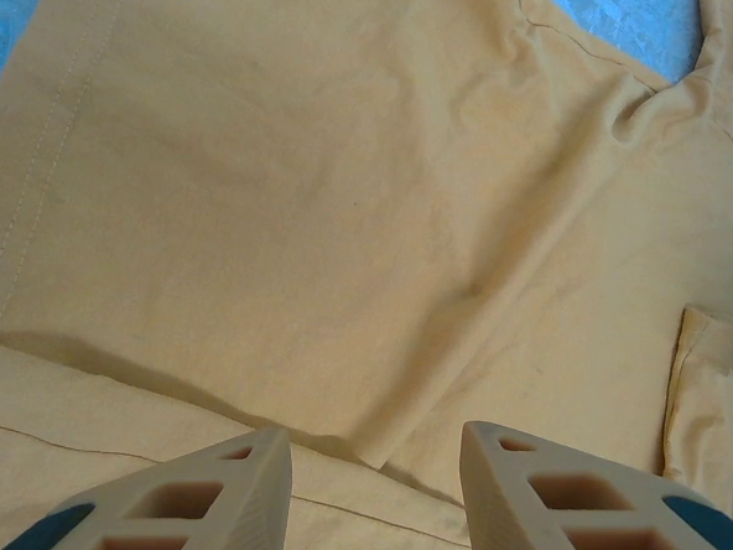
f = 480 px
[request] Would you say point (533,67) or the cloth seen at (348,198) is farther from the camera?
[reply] point (533,67)
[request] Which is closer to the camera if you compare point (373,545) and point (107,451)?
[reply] point (107,451)
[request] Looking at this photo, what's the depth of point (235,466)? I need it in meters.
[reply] 0.075
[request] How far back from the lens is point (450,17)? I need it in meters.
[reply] 0.246
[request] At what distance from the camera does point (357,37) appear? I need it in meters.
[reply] 0.219
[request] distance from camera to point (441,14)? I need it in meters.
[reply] 0.244
